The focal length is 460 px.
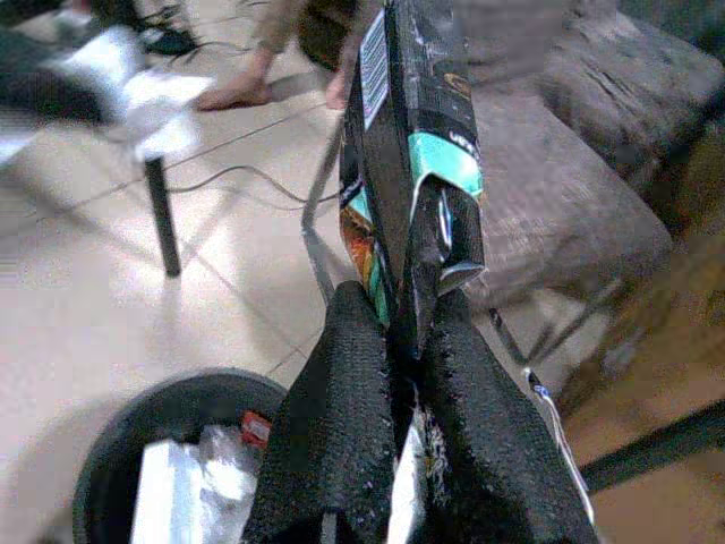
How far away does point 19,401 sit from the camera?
647 millimetres

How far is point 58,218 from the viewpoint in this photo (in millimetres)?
835

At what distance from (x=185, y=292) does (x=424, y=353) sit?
807 millimetres

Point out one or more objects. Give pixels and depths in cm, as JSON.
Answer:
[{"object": "bin", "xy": [169, 415], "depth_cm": 53.1}, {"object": "flattened black snack packet", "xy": [409, 136], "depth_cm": 8.3}]

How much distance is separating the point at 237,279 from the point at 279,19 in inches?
26.50

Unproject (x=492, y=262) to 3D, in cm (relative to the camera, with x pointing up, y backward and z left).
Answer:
(0.4, -48.3, -13.5)

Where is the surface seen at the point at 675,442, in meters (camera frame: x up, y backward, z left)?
(-0.153, -0.402, -0.272)

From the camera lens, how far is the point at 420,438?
6.9 centimetres

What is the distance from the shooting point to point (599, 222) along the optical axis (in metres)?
0.550

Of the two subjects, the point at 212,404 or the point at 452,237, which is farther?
the point at 212,404

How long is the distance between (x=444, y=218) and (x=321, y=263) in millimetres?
833

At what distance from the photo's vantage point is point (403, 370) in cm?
7.3

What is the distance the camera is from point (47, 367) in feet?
2.239

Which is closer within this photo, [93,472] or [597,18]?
[93,472]

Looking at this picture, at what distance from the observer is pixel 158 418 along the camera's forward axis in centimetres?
51.6

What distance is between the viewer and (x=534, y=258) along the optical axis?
0.510m

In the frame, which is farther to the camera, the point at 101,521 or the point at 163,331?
the point at 163,331
